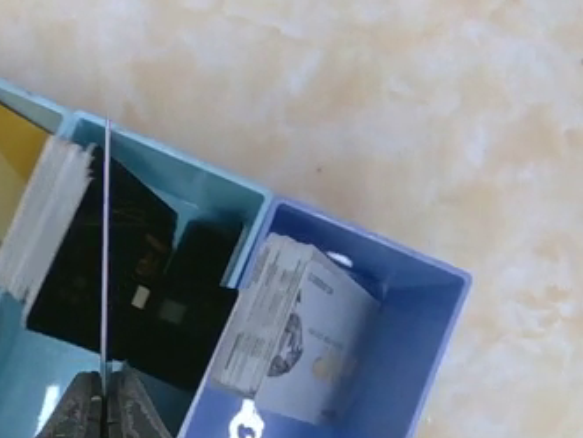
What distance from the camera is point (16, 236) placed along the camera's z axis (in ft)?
0.77

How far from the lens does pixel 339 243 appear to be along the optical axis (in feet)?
0.94

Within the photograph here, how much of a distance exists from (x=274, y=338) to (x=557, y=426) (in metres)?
0.16

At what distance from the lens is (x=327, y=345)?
29.3 cm

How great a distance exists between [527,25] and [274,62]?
11.5 centimetres

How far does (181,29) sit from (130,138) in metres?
0.10

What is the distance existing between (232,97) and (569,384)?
193mm

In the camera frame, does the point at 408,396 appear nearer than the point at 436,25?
Yes

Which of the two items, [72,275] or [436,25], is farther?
[436,25]

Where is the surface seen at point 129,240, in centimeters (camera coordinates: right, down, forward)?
(-6.3, 0.8, 28.8)

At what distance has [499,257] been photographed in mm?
358

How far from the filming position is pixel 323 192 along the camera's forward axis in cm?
34.6

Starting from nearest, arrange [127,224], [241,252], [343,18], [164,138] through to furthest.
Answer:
[241,252] → [127,224] → [164,138] → [343,18]

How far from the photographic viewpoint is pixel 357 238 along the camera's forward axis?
27.4 centimetres

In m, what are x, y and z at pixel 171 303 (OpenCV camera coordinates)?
(-0.050, 0.035, 0.308)

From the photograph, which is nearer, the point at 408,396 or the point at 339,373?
the point at 408,396

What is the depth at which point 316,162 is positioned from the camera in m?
0.35

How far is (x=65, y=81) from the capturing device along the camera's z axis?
32.9 cm

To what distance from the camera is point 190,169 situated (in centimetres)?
26.8

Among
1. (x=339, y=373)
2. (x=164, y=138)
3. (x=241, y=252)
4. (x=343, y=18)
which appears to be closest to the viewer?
(x=241, y=252)

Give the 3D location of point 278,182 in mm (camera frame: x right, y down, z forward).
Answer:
(-7, -16, 342)

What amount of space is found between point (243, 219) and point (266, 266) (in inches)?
1.66

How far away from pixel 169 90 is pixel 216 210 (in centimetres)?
6.6
